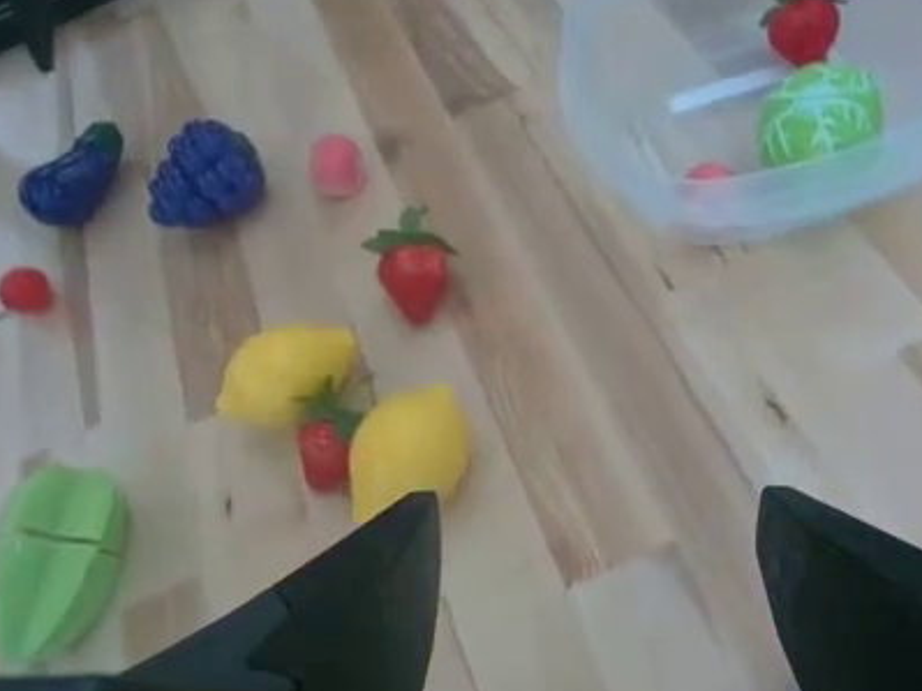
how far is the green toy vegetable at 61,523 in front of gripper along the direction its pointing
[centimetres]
16.7
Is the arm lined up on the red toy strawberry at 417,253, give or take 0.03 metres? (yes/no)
No.
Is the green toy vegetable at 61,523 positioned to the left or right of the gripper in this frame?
left
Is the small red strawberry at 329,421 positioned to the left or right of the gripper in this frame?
left
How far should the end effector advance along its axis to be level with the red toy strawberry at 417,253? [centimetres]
23.8
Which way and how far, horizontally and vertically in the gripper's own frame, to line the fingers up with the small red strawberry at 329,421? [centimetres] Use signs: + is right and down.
[-9.1, 6.2]
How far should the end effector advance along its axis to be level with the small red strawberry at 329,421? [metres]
0.181
